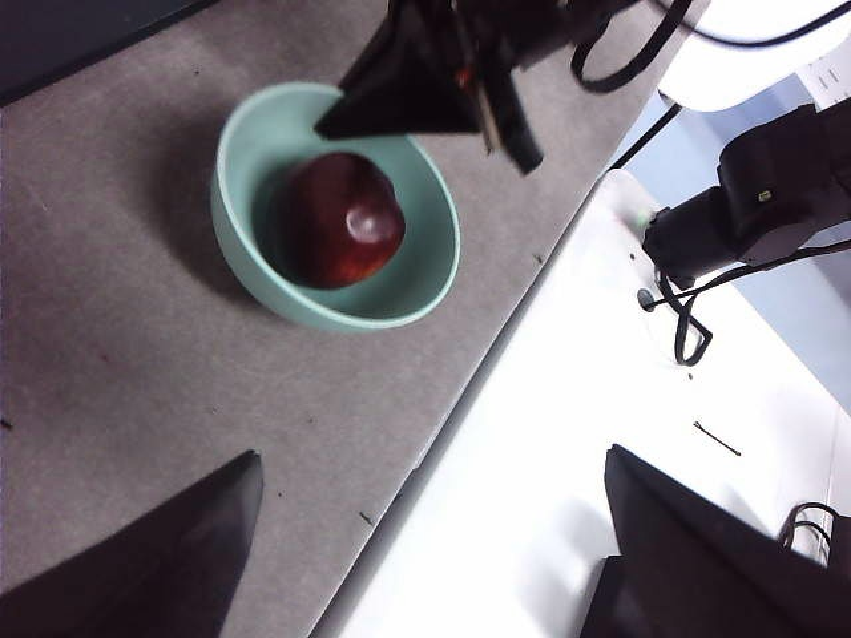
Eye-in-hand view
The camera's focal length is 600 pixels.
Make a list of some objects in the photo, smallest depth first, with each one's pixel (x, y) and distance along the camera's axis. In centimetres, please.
- dark red apple: [339, 219], 27.3 cm
- light green bowl: [271, 130], 29.7 cm

